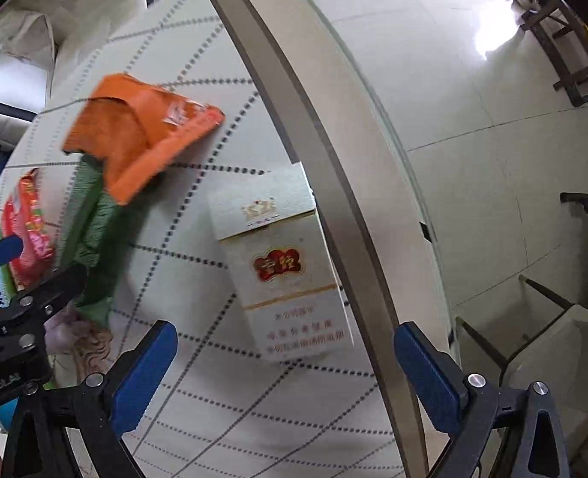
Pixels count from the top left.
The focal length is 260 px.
Prompt: How far apart are the spot at pixel 431,284 and the spot at pixel 328,159 in real space, point to point?
Response: Best guess: 98 mm.

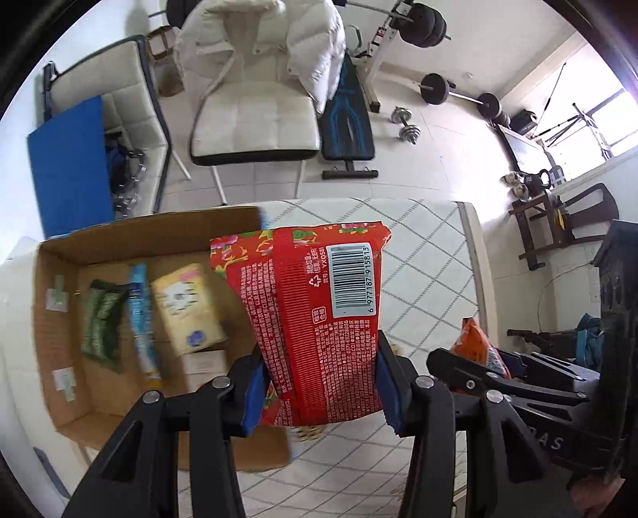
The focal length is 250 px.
Prompt: How far apart are the spot at pixel 416,326 and the spot at pixel 285,328 in real space, point to point?
Response: Best guess: 325 mm.

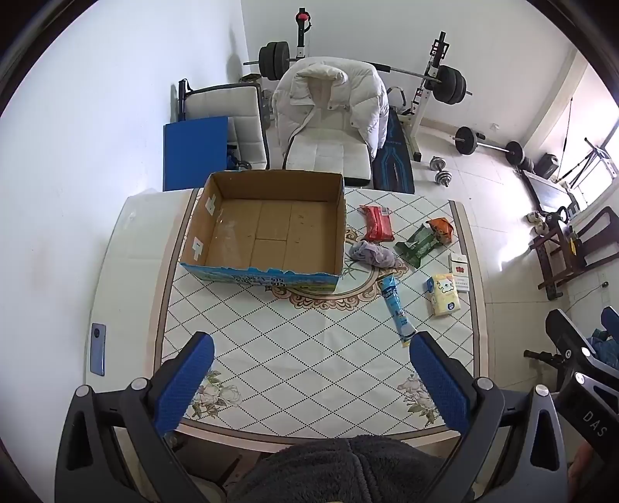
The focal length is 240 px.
Prompt: How far apart are the spot at pixel 506,206 and the spot at pixel 478,356 in real space, point to point?
Response: Best guess: 1934 mm.

